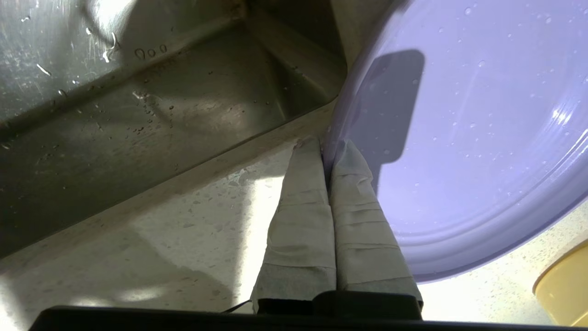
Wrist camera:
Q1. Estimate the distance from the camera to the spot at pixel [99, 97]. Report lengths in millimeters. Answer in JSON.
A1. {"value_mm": 283}

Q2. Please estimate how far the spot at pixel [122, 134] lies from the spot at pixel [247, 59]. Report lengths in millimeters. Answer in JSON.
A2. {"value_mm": 148}

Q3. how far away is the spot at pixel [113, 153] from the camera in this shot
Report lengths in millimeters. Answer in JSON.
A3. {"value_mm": 306}

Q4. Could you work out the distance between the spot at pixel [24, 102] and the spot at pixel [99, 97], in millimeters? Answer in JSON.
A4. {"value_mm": 65}

